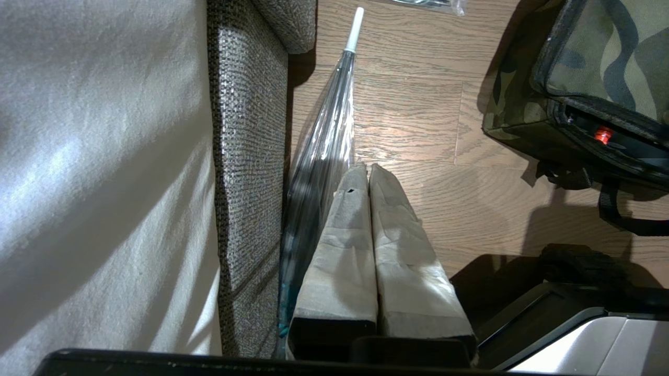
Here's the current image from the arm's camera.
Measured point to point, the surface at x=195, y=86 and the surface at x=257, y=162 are 11.3 cm apart.
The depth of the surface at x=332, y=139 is 52.5 cm.
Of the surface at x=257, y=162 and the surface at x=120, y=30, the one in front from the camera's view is the surface at x=120, y=30.
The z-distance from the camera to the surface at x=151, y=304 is 15.4 cm.
